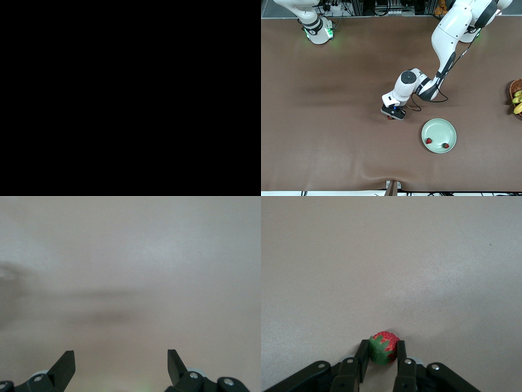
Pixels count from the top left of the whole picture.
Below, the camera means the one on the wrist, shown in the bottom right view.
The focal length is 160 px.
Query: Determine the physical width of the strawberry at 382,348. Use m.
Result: 0.027 m
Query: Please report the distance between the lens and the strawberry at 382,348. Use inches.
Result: 5.7 in
